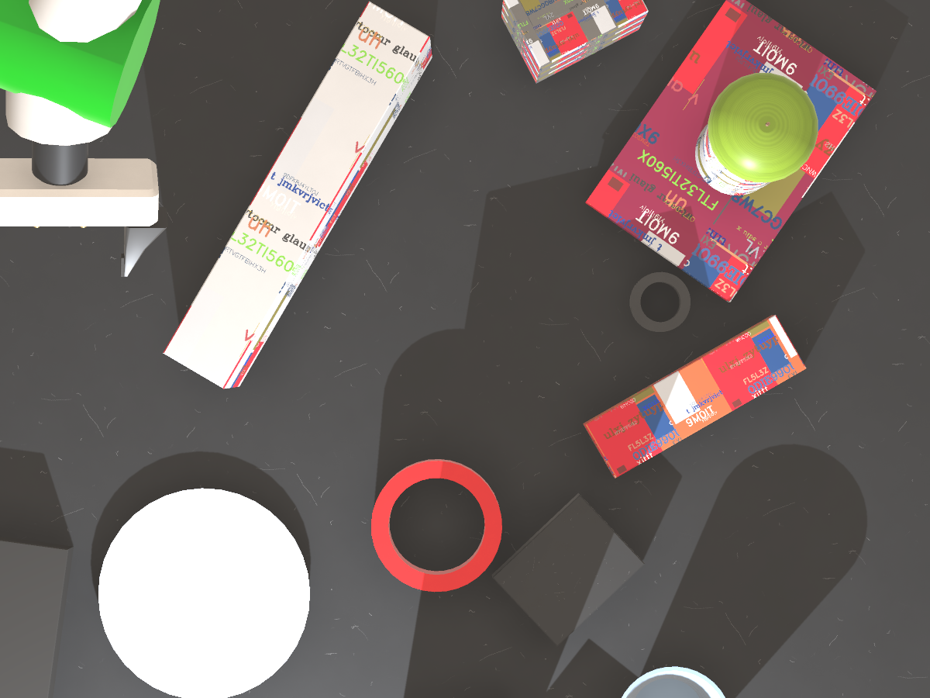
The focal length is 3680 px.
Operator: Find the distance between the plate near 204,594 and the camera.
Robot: 2.9 m.
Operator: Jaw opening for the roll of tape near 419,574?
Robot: 0.1 m.
